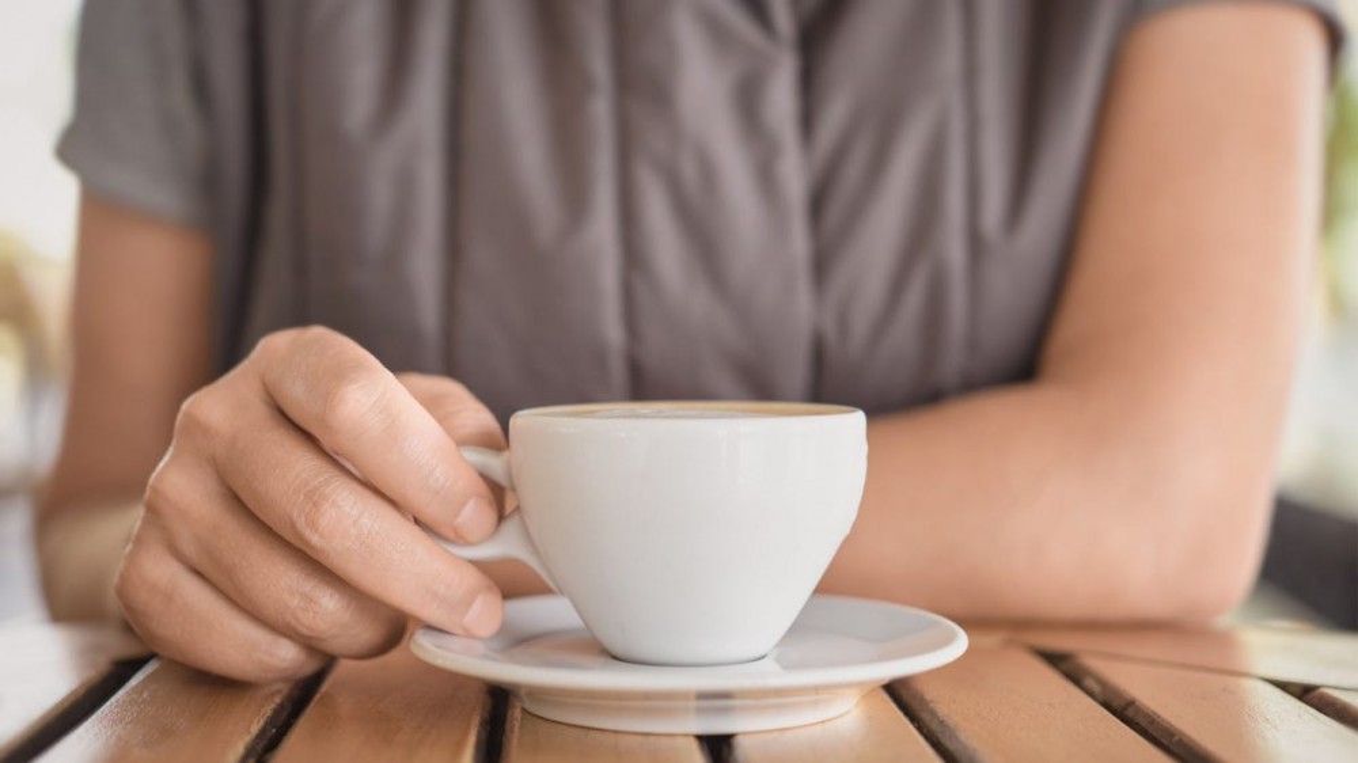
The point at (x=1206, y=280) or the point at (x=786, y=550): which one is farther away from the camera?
The point at (x=1206, y=280).
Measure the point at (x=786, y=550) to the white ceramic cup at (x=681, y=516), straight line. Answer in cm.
3.3cm.
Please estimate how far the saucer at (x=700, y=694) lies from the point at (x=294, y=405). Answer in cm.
14.1cm.
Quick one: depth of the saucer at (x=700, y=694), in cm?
50.6cm.
